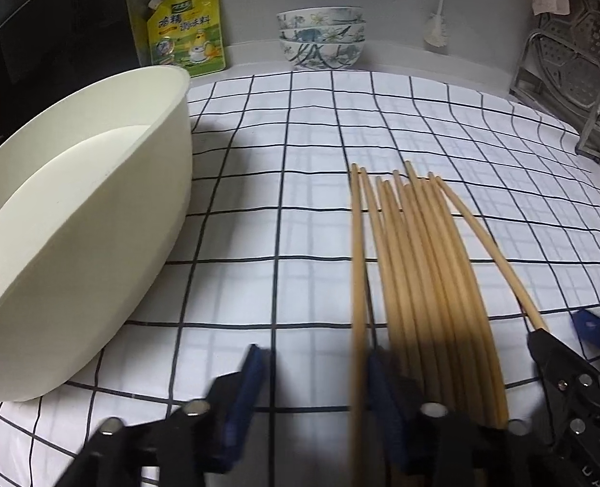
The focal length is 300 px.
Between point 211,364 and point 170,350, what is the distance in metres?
0.02

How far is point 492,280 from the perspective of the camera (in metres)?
0.15

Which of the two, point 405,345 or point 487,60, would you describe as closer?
point 405,345

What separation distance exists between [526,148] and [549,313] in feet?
0.77

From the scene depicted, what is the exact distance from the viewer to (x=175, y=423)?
0.06m

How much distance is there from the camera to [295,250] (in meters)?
0.16

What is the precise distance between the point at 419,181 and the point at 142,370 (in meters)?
0.21

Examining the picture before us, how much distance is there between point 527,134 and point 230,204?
14.75 inches

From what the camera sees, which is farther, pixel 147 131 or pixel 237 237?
pixel 237 237

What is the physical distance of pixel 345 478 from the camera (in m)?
0.09

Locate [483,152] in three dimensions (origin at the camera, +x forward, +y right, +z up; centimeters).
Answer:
(24.2, 17.9, 9.6)

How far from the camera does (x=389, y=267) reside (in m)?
0.15

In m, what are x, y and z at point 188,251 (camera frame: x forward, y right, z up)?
(0.165, -0.066, -0.003)

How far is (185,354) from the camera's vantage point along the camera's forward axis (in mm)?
123

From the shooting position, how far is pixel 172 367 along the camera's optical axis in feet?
0.39

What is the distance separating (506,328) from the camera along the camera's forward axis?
0.13 m

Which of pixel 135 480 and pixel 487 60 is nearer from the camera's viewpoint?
pixel 135 480

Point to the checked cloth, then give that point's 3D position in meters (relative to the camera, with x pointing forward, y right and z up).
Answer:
(268, 150), at (0.230, -0.026, 0.076)

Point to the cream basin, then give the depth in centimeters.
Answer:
(76, 227), 7.6 centimeters
